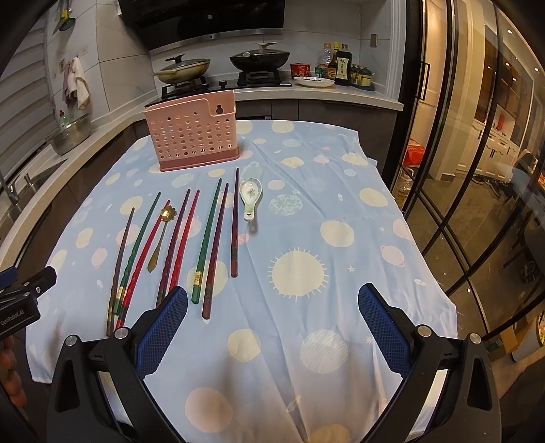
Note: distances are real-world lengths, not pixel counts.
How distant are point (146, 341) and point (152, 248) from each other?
238 mm

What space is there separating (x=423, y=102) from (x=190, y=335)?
219.3 cm

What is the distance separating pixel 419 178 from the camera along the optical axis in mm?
801

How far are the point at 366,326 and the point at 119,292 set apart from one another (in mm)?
303

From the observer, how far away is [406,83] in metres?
0.697

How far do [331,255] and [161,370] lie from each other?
0.789ft

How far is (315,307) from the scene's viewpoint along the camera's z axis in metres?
0.212

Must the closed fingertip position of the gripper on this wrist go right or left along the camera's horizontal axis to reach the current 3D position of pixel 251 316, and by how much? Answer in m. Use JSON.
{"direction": "left", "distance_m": 0.024}

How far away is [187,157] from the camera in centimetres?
40.2

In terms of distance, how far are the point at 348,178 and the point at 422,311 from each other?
0.890 feet

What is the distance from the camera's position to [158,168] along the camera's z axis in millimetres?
423

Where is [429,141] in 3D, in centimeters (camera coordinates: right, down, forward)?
(66.9, -37.6, 67.0)

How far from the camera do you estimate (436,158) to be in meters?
1.604

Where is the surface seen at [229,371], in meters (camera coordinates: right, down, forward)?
(-0.042, 0.135, 0.165)

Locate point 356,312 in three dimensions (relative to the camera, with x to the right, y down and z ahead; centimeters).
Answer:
(8.9, 9.0, 20.5)

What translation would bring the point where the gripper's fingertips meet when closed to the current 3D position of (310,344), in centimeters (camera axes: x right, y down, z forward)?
(3.5, 7.7, 5.5)

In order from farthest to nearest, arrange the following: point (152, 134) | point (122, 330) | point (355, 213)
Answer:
point (152, 134) > point (355, 213) > point (122, 330)

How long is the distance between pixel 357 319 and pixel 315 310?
0.047m

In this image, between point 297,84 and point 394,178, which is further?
point 394,178

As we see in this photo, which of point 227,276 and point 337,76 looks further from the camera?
point 337,76

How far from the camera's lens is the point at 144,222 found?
11.79 inches

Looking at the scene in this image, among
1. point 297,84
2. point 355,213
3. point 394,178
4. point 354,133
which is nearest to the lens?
point 355,213

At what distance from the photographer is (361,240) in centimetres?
27.5

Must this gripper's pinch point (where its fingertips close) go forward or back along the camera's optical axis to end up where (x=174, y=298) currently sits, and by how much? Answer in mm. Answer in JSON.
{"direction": "back", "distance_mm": 35}

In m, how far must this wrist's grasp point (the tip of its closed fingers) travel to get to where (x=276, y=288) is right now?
0.104

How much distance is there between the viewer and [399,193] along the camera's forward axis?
1228 mm

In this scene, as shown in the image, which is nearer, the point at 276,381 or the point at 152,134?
the point at 276,381
